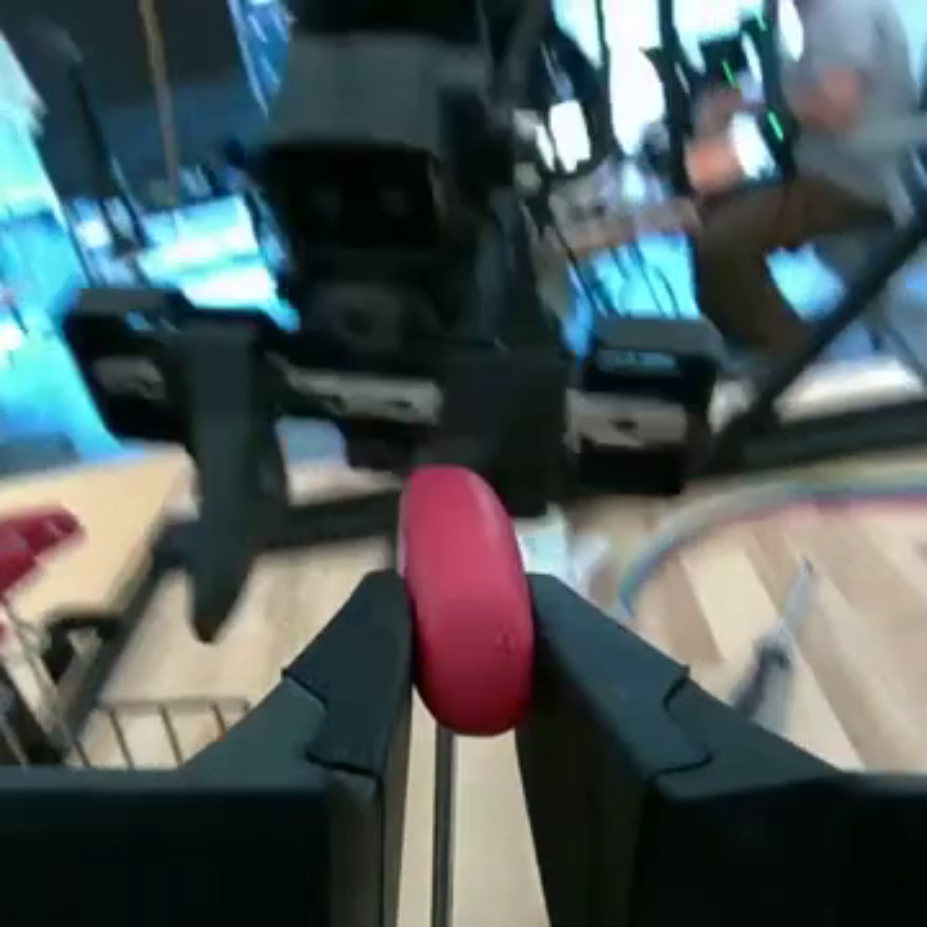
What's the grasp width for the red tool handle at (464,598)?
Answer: Something like 0.013 m.
